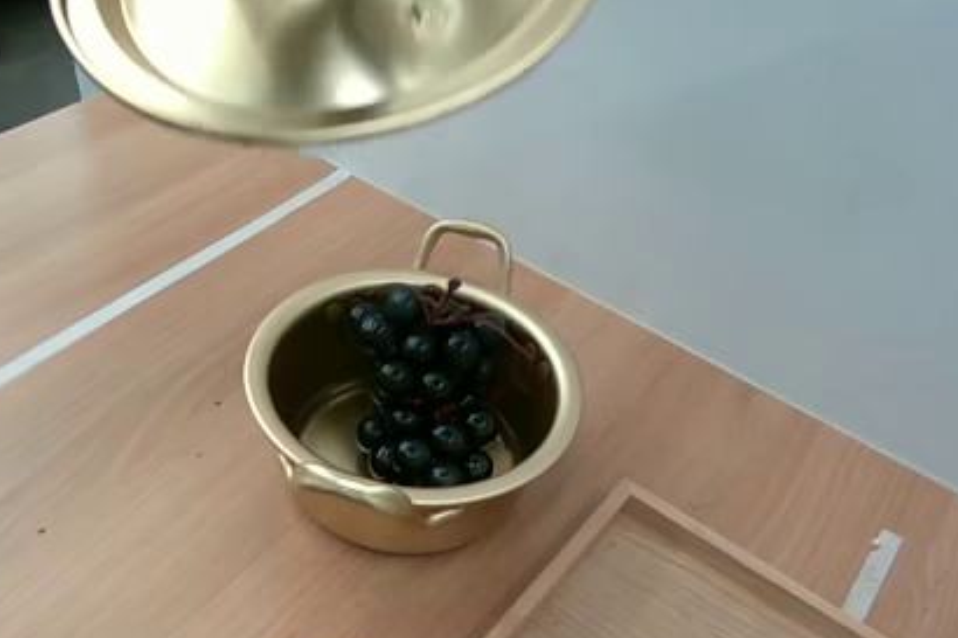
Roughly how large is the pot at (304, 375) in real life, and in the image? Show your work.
Real span ≈ 16.0 cm
Edge pixels: (357, 273), (485, 533)
Apparent span = √((485 − 357)² + (533 − 273)²) = 290 px
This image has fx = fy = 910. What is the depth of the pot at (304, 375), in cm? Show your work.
Depth = focal length × real span / apparent span = 910 × 16.0 / 290 = 50.2 cm
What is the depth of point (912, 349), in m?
0.497
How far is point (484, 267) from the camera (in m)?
0.631
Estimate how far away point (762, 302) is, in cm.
53.9
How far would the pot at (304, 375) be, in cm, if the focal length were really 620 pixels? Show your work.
Depth = focal length × real span / apparent span = 620 × 16.0 / 290 = 34.2 cm
